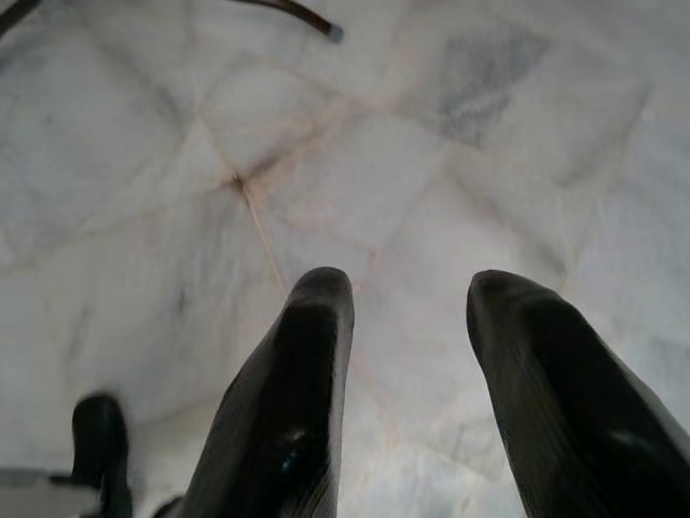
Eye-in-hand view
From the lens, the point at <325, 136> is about 73.8cm away.
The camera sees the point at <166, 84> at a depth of 80.1cm.
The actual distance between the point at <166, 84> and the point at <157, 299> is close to 40.3cm.
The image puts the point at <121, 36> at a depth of 84.9cm.
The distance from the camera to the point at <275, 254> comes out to 70.1cm.
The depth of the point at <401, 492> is 62.9cm.
